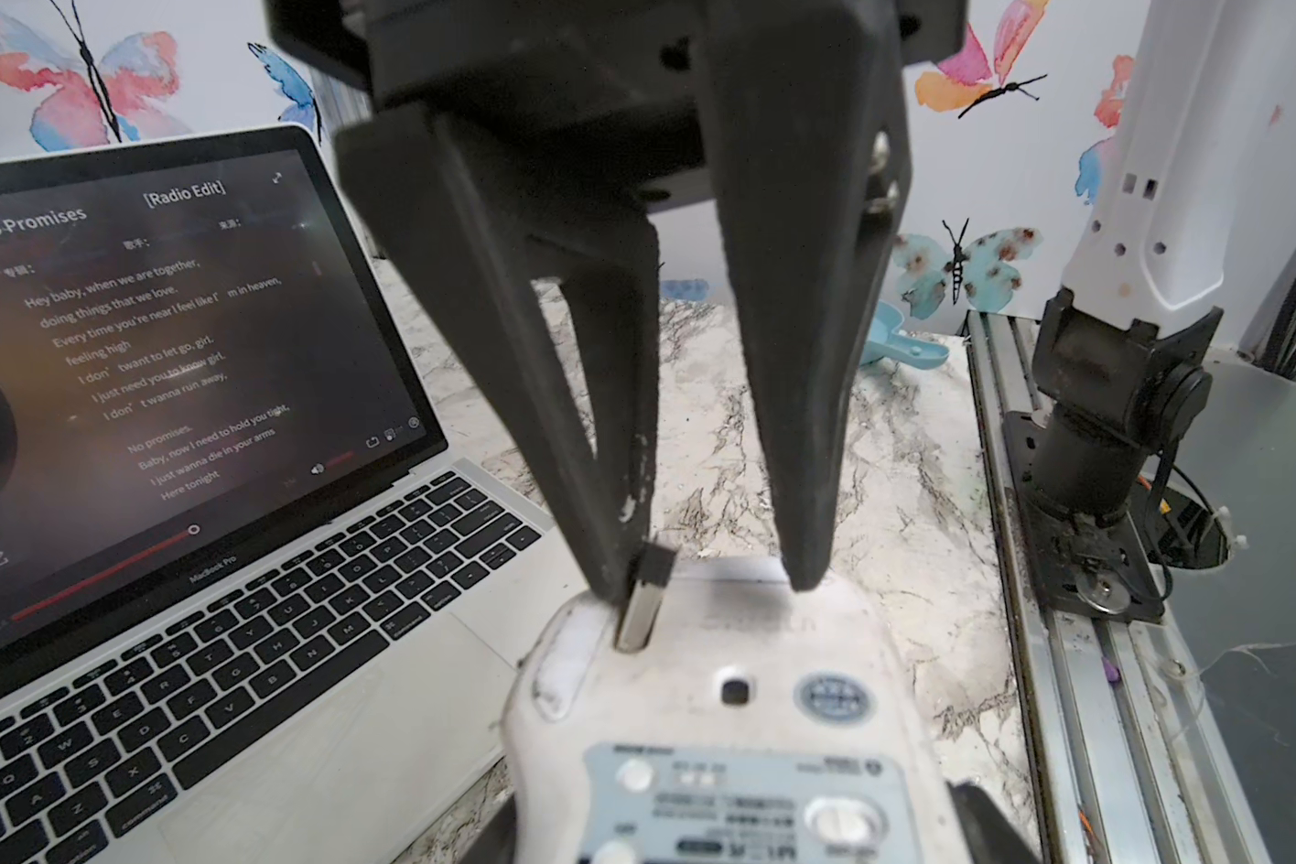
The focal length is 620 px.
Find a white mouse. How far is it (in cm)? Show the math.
Pixel: (738, 762)
Opposite edges: (512, 780), (943, 780)
Apparent size = 943 − 512 = 431 px
Actual size ≈ 5.5 cm
Depth = focal length × actual size / apparent size = 620 × 5.5 / 431 = 7.9 cm
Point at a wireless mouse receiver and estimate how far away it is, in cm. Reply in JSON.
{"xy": [643, 604], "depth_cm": 10.0}
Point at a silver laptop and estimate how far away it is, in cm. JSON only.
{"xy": [138, 666], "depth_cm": 31.1}
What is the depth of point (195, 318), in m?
0.329
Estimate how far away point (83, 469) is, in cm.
30.2
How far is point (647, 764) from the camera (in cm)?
7.9
